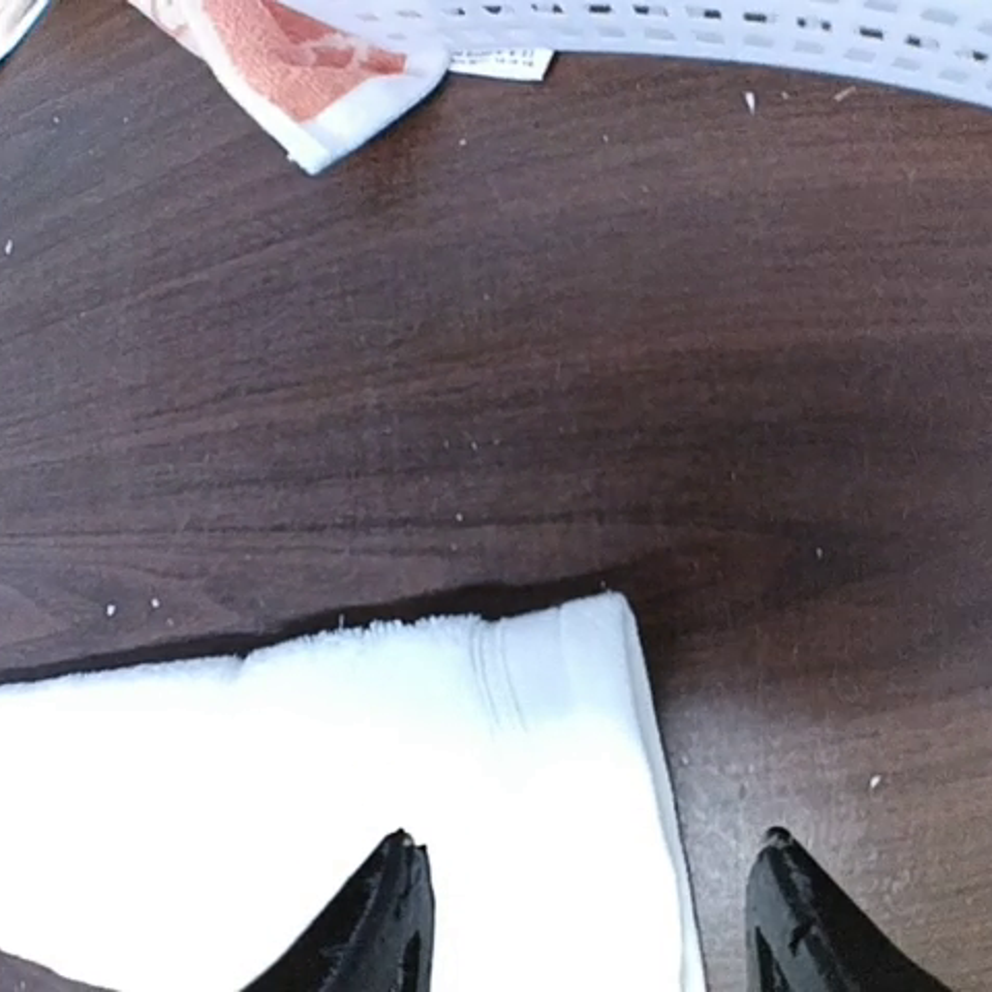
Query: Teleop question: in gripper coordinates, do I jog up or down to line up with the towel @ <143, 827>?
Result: down
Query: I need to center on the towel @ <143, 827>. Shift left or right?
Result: left
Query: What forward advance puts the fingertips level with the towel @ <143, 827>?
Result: approx. 0.057m
